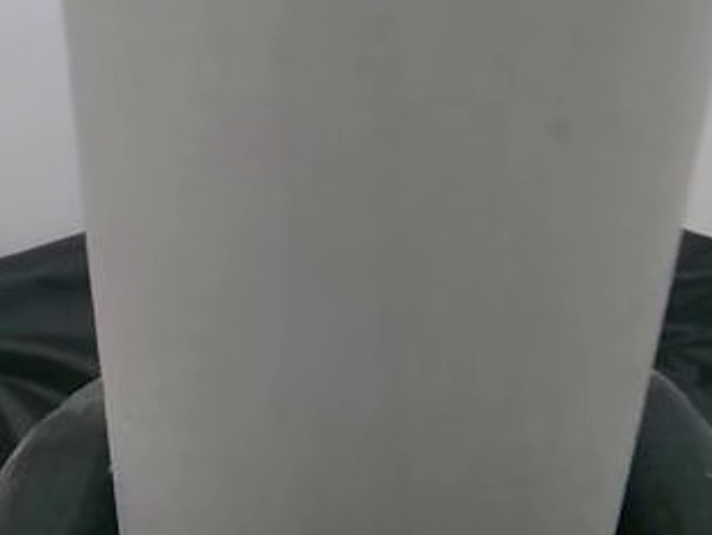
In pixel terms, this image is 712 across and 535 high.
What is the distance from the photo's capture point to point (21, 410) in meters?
0.403

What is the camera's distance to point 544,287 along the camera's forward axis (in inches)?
2.13

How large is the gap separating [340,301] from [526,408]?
0.042 ft

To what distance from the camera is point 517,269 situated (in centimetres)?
5.3

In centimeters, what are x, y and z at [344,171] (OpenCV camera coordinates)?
(-0.1, -0.5, 5.1)

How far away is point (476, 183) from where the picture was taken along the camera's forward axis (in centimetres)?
5.2

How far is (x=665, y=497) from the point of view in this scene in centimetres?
6.2

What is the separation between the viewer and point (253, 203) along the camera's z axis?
52mm

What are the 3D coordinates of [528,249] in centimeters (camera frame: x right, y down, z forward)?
(1.0, -0.1, 5.3)

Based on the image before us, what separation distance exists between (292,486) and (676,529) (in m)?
0.025

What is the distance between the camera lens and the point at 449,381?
0.175 feet

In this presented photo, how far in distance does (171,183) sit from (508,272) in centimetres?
2.0

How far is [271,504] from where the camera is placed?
54 millimetres

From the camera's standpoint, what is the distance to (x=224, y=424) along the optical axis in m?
0.054

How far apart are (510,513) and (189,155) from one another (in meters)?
0.029

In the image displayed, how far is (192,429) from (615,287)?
0.086 feet

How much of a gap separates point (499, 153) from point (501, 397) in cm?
1.4

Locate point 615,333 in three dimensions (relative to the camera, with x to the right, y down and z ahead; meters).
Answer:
(0.015, 0.004, 0.056)
